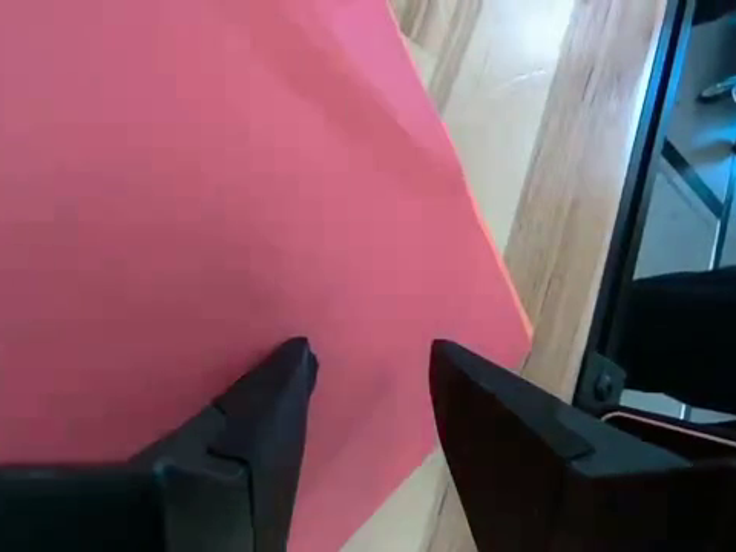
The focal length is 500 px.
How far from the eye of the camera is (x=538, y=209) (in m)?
0.182

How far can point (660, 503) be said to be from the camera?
4.6 cm

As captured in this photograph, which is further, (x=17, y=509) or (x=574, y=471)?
(x=574, y=471)

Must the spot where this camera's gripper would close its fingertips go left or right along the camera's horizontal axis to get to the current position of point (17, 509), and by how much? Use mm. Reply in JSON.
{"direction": "left", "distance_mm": 26}

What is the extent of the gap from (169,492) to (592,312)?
199mm

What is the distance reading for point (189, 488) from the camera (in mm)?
39

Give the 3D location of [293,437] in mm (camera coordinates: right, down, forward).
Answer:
(-13, 29, 87)

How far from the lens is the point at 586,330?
0.667 ft

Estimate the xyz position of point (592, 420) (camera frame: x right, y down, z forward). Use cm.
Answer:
(3.1, 2.0, 7.2)

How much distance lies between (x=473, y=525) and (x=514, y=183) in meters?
0.119

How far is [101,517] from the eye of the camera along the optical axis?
0.034 meters

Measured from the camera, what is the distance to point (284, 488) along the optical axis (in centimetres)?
7.9

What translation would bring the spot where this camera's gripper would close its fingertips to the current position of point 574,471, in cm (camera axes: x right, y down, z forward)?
(2.3, 0.2, -5.1)

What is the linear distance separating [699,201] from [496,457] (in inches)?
80.95

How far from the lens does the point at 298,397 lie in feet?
0.289

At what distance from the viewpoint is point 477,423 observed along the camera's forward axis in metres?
0.083

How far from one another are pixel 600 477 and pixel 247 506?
40 millimetres

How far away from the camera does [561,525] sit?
0.061m

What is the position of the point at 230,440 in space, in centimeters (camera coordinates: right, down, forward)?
(-1.7, 2.1, 6.1)

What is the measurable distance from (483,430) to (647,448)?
0.90 inches
